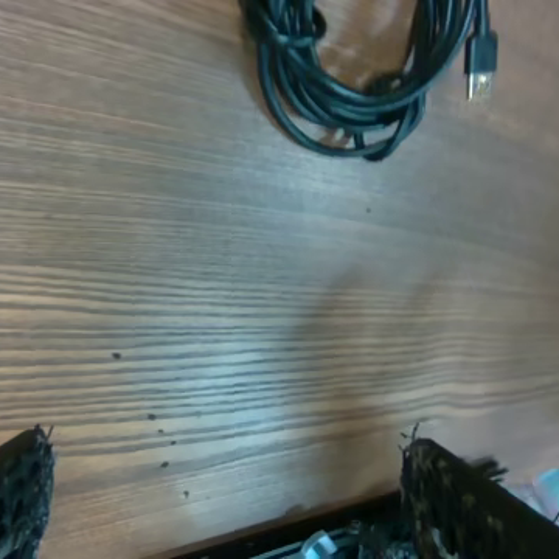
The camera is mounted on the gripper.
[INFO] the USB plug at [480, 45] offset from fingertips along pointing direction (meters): 0.210
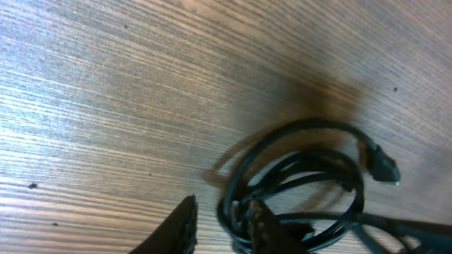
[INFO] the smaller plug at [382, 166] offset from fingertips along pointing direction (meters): 0.090
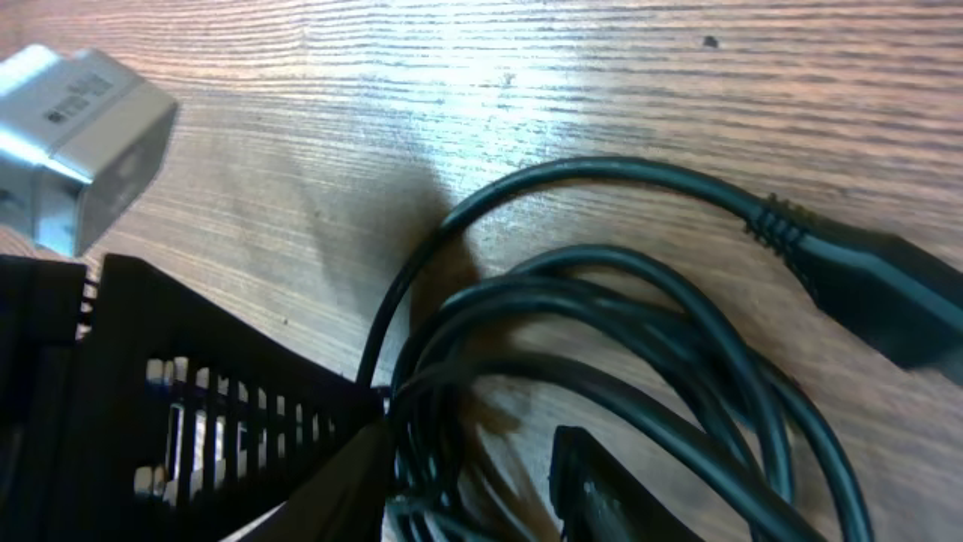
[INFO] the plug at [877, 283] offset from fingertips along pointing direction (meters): 0.013
